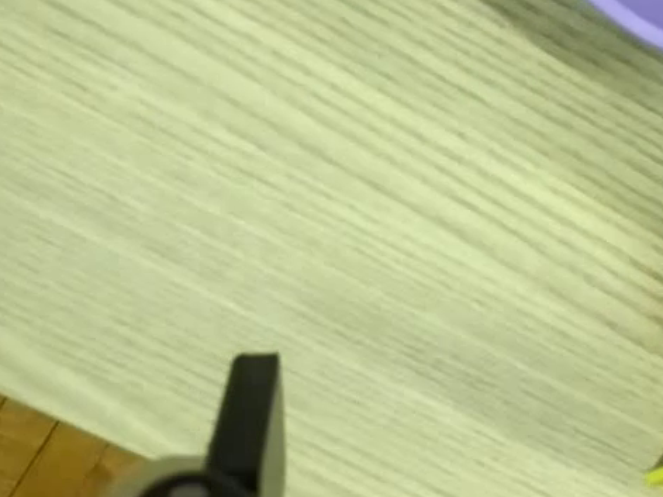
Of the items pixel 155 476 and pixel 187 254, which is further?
pixel 187 254

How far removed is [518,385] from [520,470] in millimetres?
27

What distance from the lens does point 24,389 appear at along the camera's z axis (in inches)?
11.06

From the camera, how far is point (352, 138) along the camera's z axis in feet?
0.842

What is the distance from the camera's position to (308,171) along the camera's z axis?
0.260 metres

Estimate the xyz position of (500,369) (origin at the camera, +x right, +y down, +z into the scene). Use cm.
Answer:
(4.6, 3.3, 27.7)

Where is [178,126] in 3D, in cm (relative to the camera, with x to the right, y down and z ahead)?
(-3.8, -3.0, 25.6)

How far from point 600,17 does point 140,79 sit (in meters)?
0.112

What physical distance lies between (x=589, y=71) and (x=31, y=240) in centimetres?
14.7

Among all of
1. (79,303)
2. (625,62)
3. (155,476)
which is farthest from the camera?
(79,303)

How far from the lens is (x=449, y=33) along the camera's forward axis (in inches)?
9.76

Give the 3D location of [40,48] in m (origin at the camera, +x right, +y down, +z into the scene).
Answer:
(-0.070, -0.048, 0.250)

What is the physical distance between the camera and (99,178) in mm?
261

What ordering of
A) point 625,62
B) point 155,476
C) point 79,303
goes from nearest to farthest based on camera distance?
point 155,476, point 625,62, point 79,303

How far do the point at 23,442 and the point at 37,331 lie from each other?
88.9cm

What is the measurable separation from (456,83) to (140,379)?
11.5 centimetres

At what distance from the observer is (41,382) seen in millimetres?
280

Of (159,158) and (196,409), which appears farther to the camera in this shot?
(196,409)

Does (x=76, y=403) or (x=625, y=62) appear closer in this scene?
(x=625, y=62)

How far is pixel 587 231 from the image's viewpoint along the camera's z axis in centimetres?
26.4

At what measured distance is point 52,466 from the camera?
43.96 inches

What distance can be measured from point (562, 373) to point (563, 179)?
5.5 centimetres

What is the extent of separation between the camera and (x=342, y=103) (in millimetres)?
254
